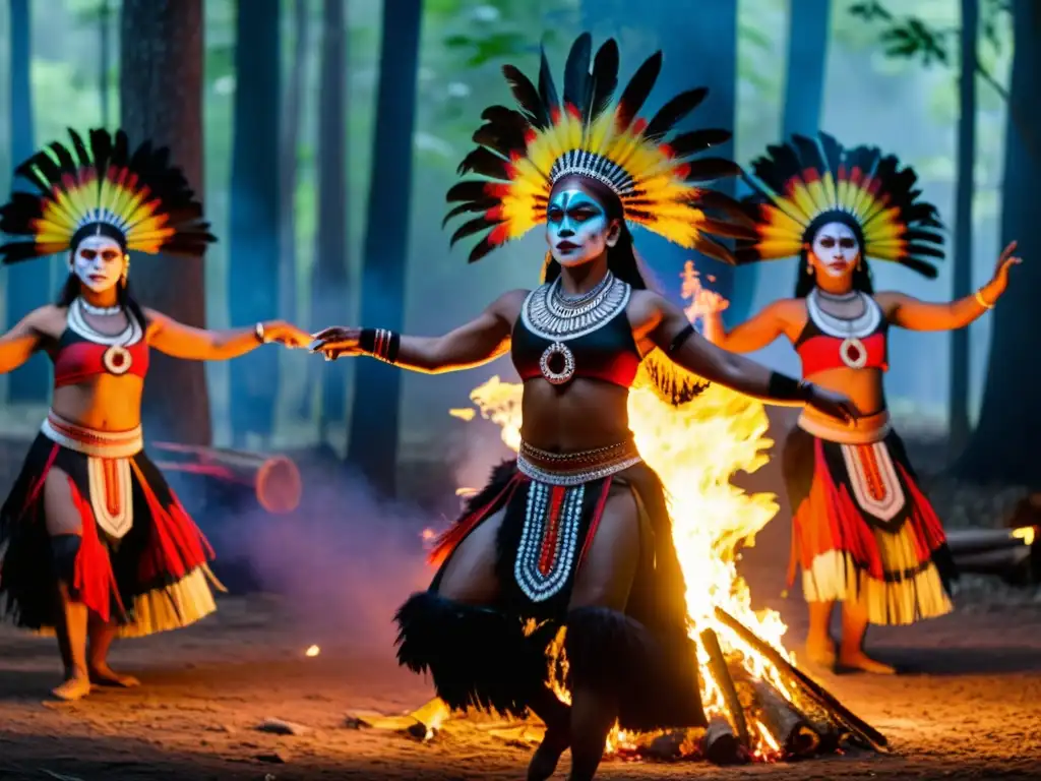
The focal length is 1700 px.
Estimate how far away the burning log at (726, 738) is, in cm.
632.0
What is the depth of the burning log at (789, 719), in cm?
644.5
